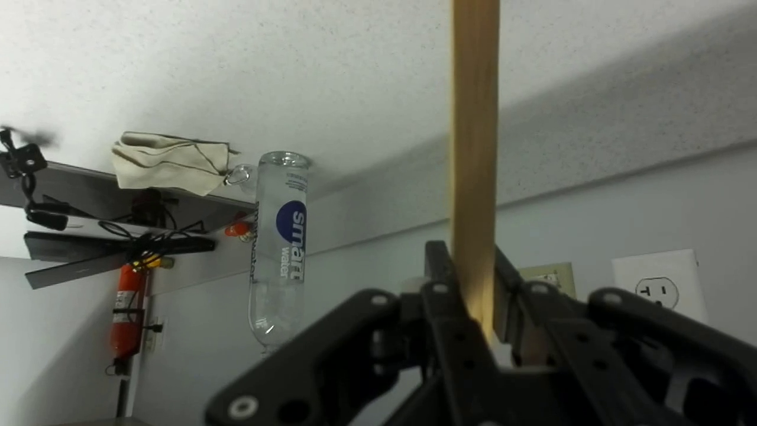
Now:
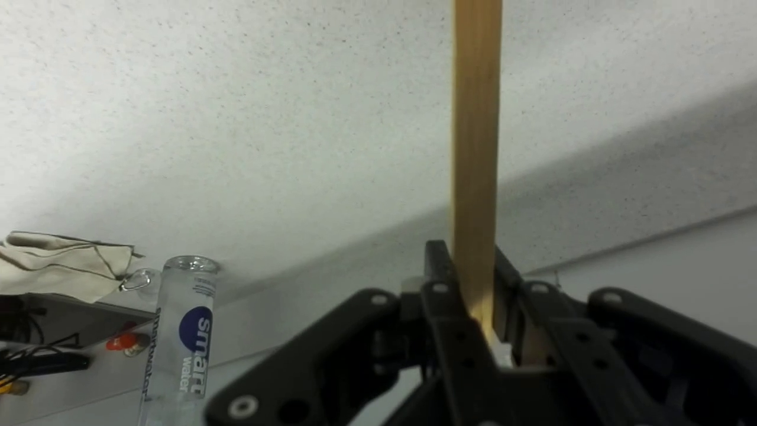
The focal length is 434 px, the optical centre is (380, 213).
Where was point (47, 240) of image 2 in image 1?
[153, 139]
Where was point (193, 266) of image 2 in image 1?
[285, 162]
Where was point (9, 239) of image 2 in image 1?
[123, 139]
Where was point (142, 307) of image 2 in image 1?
[246, 199]
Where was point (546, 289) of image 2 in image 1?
on the gripper
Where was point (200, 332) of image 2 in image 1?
[295, 225]
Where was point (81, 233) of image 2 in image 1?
[181, 131]
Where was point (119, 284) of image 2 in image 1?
[223, 179]
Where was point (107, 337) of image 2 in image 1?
[225, 225]
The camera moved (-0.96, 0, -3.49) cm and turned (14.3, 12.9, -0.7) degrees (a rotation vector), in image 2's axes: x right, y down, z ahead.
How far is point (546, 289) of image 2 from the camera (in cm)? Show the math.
Same point in image 1: it moves with the camera, so can't triangulate
Depth by eye ≈ 12.7 cm
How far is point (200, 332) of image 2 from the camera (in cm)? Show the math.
Same point in image 1: (295, 225)
Lens distortion: small
Corrected for the turn = (295, 225) rotated by (-14.3, -12.9, 0.7) degrees = (180, 340)
Shift in x = 180 − 200 = -20 px
Pixels from centre = 180 − 380 = -200 px
Depth = (focal length × move right − pixels from centre × move ahead) / shift = (434 × (-0.96) − (-200) × (-3.49)) / (-20) = (-416.64 − 698) / (-20) = -1114.64 / (-20) = 55.7 cm
